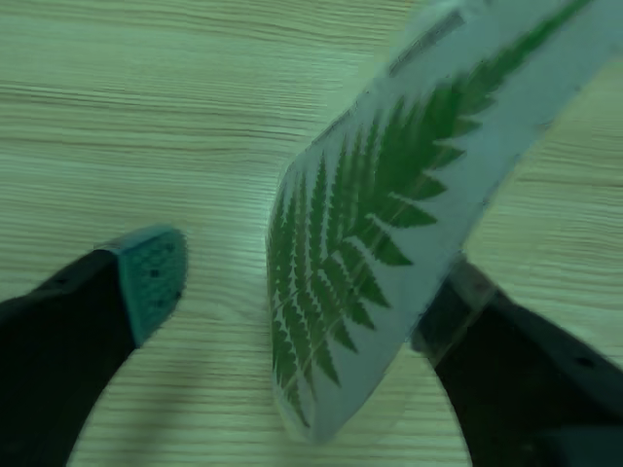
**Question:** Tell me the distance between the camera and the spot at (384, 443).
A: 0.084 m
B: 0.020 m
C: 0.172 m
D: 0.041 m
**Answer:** C

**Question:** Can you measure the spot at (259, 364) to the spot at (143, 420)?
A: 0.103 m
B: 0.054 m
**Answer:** B

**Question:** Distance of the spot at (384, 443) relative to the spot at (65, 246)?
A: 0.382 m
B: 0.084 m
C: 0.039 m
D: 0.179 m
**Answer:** D

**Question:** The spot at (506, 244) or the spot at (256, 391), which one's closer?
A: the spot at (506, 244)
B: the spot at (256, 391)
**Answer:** B

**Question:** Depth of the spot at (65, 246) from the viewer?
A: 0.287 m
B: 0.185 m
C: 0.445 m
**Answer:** B

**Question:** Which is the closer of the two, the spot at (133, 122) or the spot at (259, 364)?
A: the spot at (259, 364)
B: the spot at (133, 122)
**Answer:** A

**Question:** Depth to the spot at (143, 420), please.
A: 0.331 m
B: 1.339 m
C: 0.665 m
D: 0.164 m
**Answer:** D

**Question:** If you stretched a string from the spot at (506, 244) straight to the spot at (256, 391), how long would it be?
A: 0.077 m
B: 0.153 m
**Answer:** B

